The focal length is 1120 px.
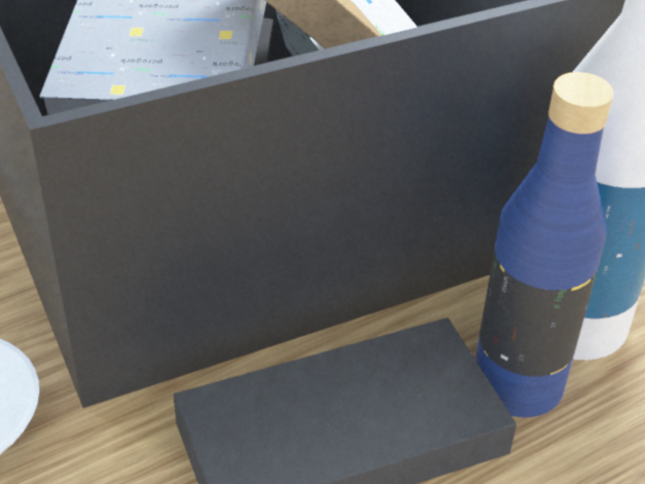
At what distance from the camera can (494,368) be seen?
2.264 ft

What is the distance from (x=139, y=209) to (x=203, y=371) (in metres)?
0.153

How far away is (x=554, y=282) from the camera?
0.625 metres

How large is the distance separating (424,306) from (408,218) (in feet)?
0.271

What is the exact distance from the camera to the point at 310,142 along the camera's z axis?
2.104ft

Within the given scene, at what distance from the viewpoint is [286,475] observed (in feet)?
2.079

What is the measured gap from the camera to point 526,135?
0.720 metres

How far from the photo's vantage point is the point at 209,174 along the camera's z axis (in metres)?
0.623

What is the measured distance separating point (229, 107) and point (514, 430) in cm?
25.7

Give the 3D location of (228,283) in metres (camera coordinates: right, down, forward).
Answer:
(-0.058, 0.025, 0.687)

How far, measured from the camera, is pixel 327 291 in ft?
2.406

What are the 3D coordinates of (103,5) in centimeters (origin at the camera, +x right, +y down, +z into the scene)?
(-14.8, -15.9, 74.9)

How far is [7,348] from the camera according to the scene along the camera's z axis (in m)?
0.704

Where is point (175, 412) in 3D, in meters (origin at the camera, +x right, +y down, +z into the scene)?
(-0.091, 0.105, 0.687)

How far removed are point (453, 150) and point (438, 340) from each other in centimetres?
12.1

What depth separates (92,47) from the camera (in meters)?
0.718
